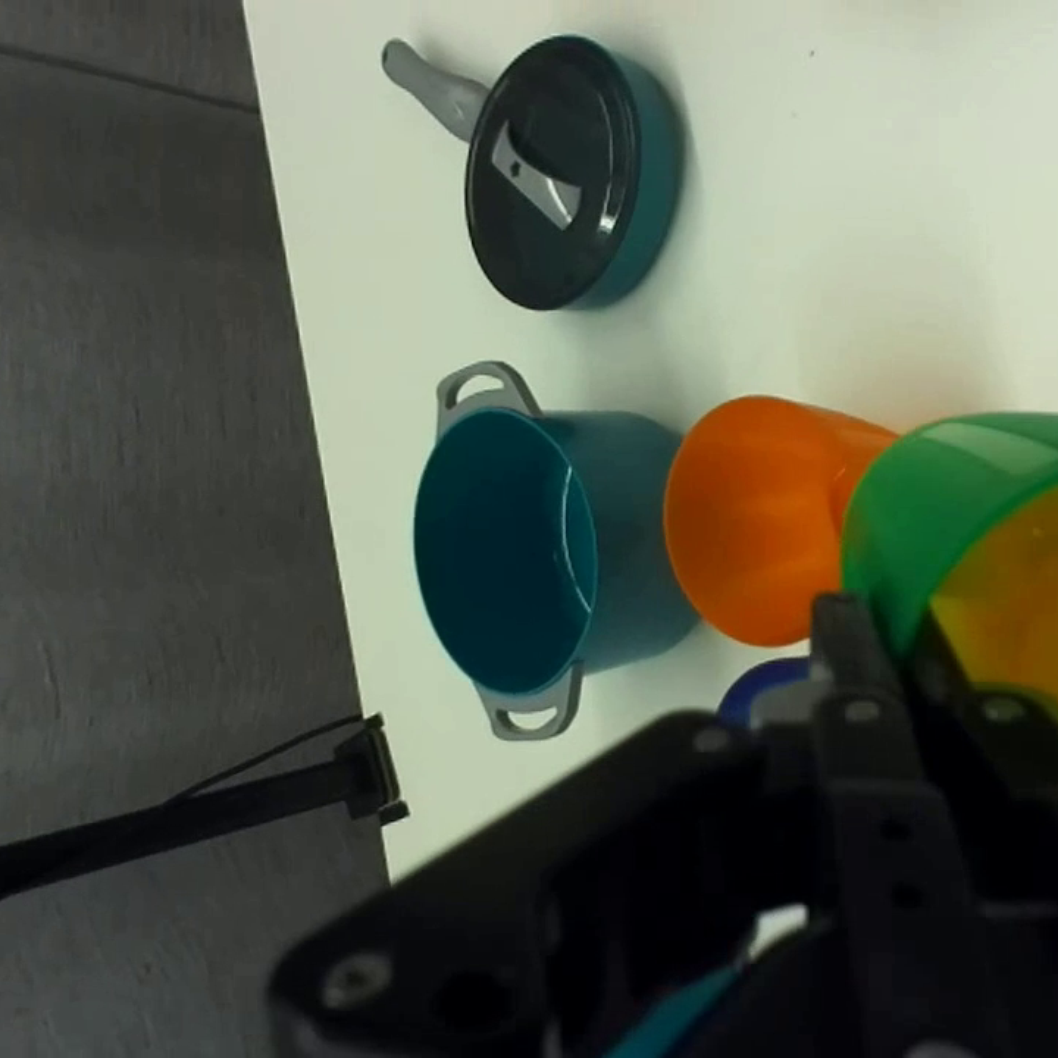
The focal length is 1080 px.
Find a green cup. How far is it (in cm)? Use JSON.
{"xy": [967, 468], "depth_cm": 17.1}
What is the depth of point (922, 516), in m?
0.169
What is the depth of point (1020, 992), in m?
0.086
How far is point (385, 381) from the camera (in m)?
0.606
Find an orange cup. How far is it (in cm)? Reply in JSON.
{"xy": [770, 465], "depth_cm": 38.7}
